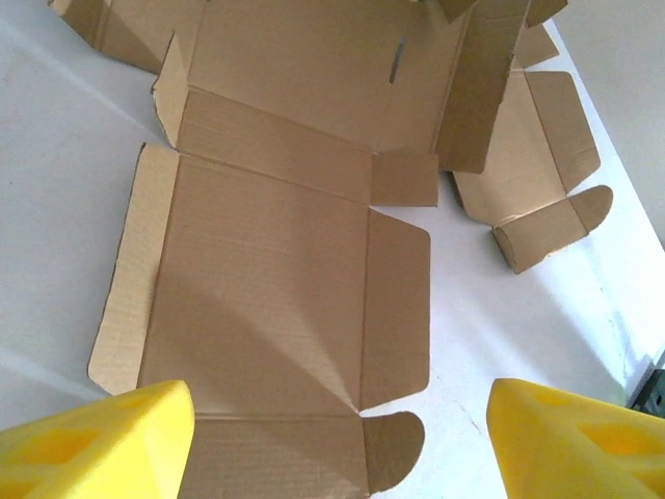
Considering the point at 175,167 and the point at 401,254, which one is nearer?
the point at 175,167

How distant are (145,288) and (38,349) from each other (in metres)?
0.057

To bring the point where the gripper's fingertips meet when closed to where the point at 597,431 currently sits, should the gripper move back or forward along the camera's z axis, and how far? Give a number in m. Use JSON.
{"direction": "back", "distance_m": 0.024}

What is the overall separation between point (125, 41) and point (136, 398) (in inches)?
9.92

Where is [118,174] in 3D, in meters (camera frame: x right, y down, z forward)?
(-0.125, -0.043, 0.236)

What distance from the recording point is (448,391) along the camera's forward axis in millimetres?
320

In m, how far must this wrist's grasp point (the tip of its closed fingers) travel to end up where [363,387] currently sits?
0.198

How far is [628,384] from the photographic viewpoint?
17.46 inches

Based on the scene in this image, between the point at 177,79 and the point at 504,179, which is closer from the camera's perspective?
the point at 177,79

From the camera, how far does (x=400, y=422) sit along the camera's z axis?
288 millimetres

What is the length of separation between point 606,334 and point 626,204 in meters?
0.197

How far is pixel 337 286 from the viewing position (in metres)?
0.291

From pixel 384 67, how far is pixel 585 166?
279 mm

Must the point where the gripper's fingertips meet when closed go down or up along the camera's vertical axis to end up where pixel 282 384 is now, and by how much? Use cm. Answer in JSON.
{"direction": "down", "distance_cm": 5.0}

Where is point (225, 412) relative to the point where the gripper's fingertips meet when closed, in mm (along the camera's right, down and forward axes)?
(-64, 60, 142)

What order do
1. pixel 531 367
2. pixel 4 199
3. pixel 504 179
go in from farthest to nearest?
pixel 504 179 > pixel 531 367 > pixel 4 199

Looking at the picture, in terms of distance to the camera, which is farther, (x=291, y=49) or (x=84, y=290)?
(x=291, y=49)

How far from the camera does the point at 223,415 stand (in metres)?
0.235

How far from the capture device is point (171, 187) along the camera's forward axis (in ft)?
0.819

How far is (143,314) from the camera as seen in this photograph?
0.226 meters

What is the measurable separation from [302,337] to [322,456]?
76 mm

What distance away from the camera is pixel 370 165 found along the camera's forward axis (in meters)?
0.331

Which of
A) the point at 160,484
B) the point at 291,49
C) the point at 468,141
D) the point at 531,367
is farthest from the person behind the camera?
the point at 531,367

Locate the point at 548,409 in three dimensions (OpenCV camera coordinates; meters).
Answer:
(0.039, 0.029, 0.074)

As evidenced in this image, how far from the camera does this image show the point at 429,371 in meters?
0.311

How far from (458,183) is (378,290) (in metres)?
0.135

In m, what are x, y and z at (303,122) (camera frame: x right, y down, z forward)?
(-0.022, -0.096, 0.308)
